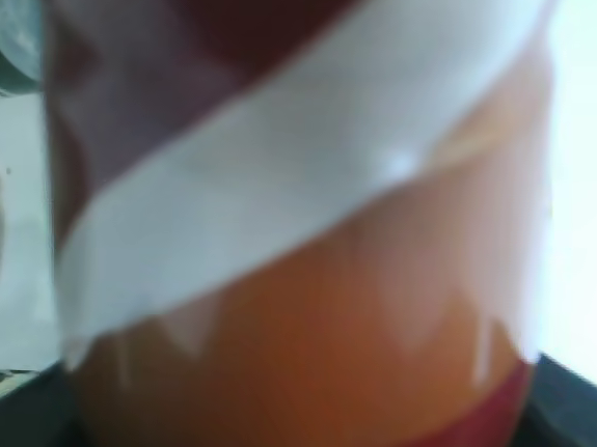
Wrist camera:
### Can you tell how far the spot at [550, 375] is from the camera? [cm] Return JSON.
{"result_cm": 7.8}

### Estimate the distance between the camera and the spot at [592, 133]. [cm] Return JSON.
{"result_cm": 27.5}

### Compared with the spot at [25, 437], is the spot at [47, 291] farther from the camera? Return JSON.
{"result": true}

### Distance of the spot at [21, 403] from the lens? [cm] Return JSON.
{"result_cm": 7.4}

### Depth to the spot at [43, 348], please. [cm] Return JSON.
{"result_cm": 22.8}

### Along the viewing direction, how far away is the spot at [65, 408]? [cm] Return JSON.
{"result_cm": 7.2}

